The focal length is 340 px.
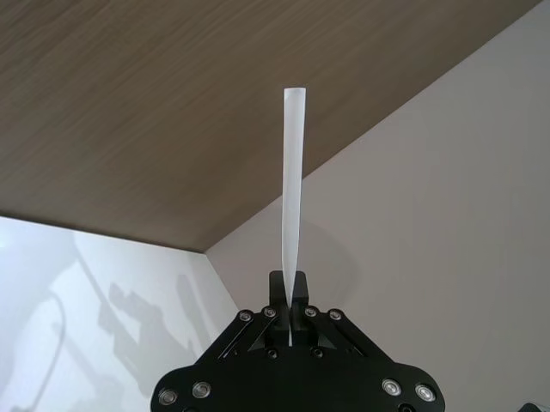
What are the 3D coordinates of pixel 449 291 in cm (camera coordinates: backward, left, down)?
(-60.4, -31.6, 15.1)

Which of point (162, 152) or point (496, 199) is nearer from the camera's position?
point (162, 152)

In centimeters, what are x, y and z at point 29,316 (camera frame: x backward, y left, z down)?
(-28.3, 20.7, 9.2)

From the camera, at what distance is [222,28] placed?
0.951 ft

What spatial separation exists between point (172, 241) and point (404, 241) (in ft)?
1.427

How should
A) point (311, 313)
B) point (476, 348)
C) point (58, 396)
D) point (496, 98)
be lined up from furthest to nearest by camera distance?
1. point (496, 98)
2. point (476, 348)
3. point (58, 396)
4. point (311, 313)

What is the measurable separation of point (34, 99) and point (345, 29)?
0.316 meters

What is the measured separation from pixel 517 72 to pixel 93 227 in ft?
2.532

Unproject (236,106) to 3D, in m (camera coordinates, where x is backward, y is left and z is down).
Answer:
(-0.389, 0.043, -0.117)

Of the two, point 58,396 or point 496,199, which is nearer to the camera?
point 58,396

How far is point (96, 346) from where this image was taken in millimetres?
335

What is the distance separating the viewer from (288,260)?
16.1 cm

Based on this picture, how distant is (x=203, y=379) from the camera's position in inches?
4.39

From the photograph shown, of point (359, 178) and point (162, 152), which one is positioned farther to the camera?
point (359, 178)

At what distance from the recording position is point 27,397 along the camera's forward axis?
0.796ft

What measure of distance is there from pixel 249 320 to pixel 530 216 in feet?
2.078

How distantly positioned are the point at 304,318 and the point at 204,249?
2.033 feet

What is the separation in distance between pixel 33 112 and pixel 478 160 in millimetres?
673

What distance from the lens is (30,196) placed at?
0.332 metres

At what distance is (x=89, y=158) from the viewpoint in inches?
13.07

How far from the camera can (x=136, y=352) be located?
387 millimetres

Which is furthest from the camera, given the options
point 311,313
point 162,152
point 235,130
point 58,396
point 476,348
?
point 476,348

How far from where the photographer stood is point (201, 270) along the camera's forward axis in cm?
68.6
